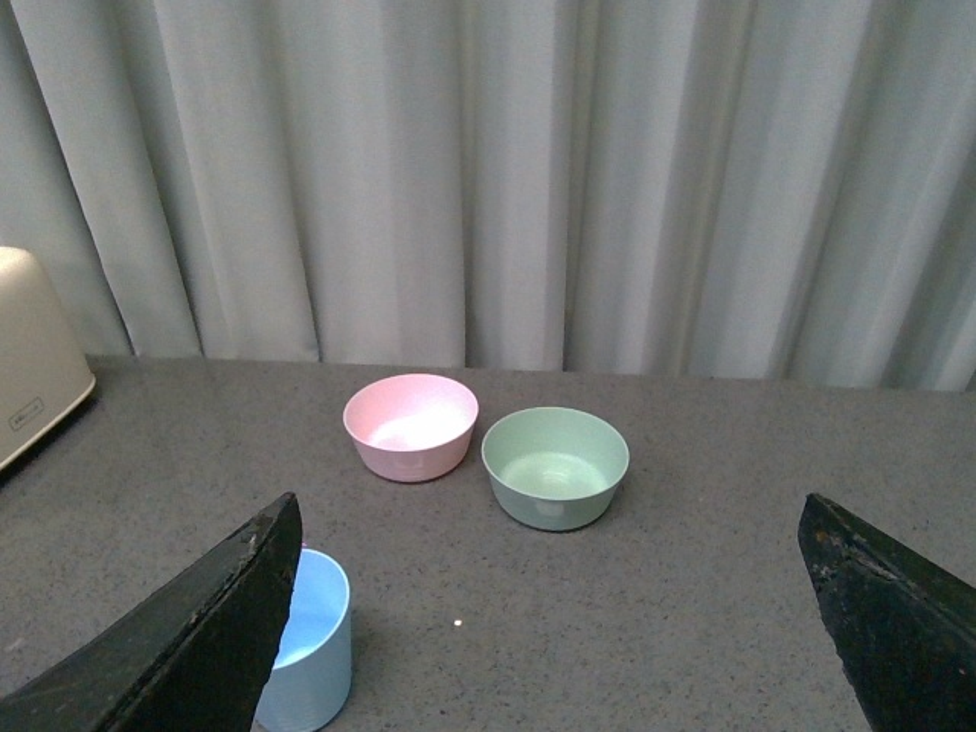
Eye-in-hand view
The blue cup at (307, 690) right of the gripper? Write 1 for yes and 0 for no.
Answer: 0
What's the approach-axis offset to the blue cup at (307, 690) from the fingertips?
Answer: I'd say 113 mm.
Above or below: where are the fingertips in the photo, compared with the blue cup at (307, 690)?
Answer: In the photo, the fingertips are above the blue cup at (307, 690).
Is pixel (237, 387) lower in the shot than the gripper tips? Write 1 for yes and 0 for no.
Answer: 0.
